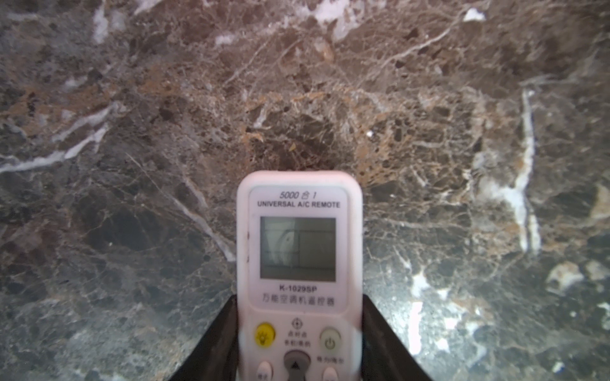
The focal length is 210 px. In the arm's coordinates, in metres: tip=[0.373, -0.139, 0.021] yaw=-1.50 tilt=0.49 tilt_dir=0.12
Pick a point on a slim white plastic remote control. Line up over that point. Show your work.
Slim white plastic remote control: pixel (299, 251)
Going straight down, the gripper lands at: (296, 307)
Error right in the picture ~ 0.001 m
Error up in the picture ~ 0.027 m
Picture right, in the arm's axes = (cos(yaw), sin(yaw)) = (cos(-1.50), sin(-1.50)) = (0.071, -0.997)
Picture up, in the arm's axes = (-sin(yaw), cos(yaw)) = (0.997, 0.071)
Move = error right * picture right + error up * picture up = 0.001 * (0.071, -0.997) + 0.027 * (0.997, 0.071) = (0.027, 0.001) m
New position = tip + move = (0.373, -0.139) + (0.027, 0.001) = (0.400, -0.138) m
Distance to move = sqrt(0.027**2 + 0.001**2) = 0.027 m
Lined up before moving (within 0.02 m)? 0.027 >= 0.02, so no
